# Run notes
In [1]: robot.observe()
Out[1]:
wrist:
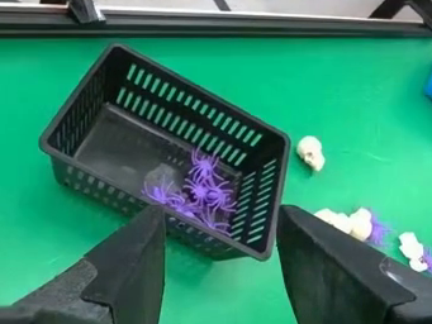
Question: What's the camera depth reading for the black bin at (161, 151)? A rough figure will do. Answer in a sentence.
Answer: The photo places the black bin at (161, 151) at a depth of 337 millimetres.

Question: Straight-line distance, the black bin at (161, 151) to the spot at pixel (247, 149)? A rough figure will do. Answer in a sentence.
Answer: The vector from the black bin at (161, 151) to the spot at pixel (247, 149) has a length of 70 millimetres.

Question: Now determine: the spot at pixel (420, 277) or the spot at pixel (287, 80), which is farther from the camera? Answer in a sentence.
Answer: Depth comparison of the spot at pixel (420, 277) and the spot at pixel (287, 80): the farther is the spot at pixel (287, 80).

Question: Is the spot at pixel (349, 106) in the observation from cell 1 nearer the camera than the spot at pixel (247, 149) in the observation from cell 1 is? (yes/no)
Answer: No.

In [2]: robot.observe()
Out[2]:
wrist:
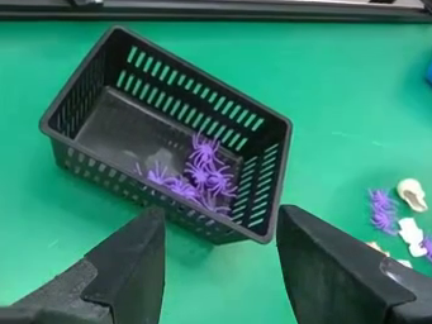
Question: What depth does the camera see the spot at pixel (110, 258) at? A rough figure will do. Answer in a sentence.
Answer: The scene depth at the spot at pixel (110, 258) is 73 millimetres.

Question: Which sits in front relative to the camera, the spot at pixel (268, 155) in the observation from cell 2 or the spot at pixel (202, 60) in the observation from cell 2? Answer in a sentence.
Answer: Of the spot at pixel (268, 155) in the observation from cell 2 and the spot at pixel (202, 60) in the observation from cell 2, the lower depth value goes to the spot at pixel (268, 155) in the observation from cell 2.

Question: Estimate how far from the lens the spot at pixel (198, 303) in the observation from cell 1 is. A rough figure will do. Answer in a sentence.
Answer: The camera is separated from the spot at pixel (198, 303) in the observation from cell 1 by 283 millimetres.

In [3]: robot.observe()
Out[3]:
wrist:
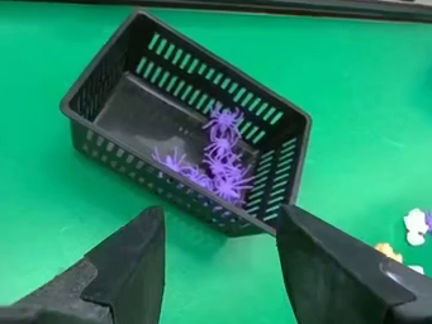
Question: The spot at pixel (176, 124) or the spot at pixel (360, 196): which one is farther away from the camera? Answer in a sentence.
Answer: Checking the spot at pixel (176, 124) against the spot at pixel (360, 196), the farther from the camera turns out to be the spot at pixel (360, 196).

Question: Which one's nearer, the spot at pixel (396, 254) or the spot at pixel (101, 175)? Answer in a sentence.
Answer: Comparing the spot at pixel (396, 254) and the spot at pixel (101, 175), the smaller distance from the camera belongs to the spot at pixel (101, 175).

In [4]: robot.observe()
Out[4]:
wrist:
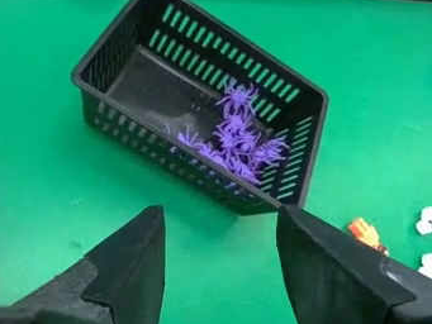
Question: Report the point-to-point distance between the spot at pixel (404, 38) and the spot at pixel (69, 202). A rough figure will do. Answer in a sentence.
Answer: The distance separating the spot at pixel (404, 38) and the spot at pixel (69, 202) is roughly 473 millimetres.

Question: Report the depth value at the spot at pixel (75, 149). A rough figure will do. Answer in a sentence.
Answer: From the viewpoint of this photo, the spot at pixel (75, 149) is 249 millimetres away.

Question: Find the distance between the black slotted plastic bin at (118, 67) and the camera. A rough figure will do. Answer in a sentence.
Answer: From where the picture was taken, the black slotted plastic bin at (118, 67) is about 281 millimetres away.

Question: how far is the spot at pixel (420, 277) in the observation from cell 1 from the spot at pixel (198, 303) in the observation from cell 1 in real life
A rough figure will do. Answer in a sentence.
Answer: The vector from the spot at pixel (198, 303) in the observation from cell 1 to the spot at pixel (420, 277) in the observation from cell 1 has a length of 231 millimetres.

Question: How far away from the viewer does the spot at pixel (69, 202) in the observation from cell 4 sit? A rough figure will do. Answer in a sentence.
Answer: Along the camera's viewing axis, the spot at pixel (69, 202) in the observation from cell 4 is 233 millimetres out.

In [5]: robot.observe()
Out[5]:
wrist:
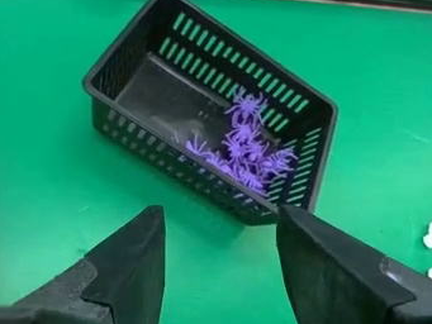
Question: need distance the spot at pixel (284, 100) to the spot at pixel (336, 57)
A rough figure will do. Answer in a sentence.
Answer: The Euclidean distance from the spot at pixel (284, 100) to the spot at pixel (336, 57) measures 161 millimetres.

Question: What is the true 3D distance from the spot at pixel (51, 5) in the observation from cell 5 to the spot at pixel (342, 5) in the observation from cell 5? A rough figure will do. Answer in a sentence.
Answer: In the real scene, the spot at pixel (51, 5) in the observation from cell 5 and the spot at pixel (342, 5) in the observation from cell 5 are separated by 345 millimetres, point to point.

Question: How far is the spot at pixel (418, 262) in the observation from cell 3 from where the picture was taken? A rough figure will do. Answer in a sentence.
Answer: The spot at pixel (418, 262) in the observation from cell 3 has a depth from the camera of 378 millimetres.

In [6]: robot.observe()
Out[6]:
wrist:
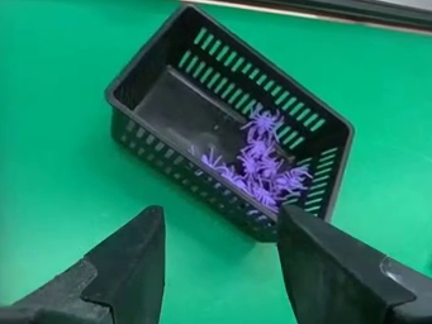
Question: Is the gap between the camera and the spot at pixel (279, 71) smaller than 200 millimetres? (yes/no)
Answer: No.

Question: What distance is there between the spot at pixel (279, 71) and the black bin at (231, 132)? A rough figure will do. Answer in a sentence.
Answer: The distance of the spot at pixel (279, 71) from the black bin at (231, 132) is about 58 millimetres.

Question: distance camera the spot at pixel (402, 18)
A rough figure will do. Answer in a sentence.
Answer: The spot at pixel (402, 18) appears at a camera distance of 535 millimetres.

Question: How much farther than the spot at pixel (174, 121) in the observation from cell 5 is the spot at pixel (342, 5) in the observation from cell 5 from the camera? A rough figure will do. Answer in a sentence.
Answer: The range offset of the spot at pixel (342, 5) in the observation from cell 5 beyond the spot at pixel (174, 121) in the observation from cell 5 is 198 millimetres.

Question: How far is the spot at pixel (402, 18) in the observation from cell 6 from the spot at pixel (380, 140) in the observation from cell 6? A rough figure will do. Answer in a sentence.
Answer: distance from the spot at pixel (402, 18) in the observation from cell 6 to the spot at pixel (380, 140) in the observation from cell 6 is roughly 215 millimetres

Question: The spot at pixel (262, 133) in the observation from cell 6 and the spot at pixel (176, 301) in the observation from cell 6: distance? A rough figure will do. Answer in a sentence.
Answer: The distance separating the spot at pixel (262, 133) in the observation from cell 6 and the spot at pixel (176, 301) in the observation from cell 6 is roughly 144 millimetres.

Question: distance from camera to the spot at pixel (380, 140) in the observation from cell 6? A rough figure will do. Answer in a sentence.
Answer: The camera sees the spot at pixel (380, 140) in the observation from cell 6 at a depth of 414 millimetres.

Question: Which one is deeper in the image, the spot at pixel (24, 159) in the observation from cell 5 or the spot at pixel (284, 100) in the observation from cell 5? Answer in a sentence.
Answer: Comparing how far the spot at pixel (284, 100) in the observation from cell 5 and the spot at pixel (24, 159) in the observation from cell 5 are from the camera, the farther is the spot at pixel (284, 100) in the observation from cell 5.

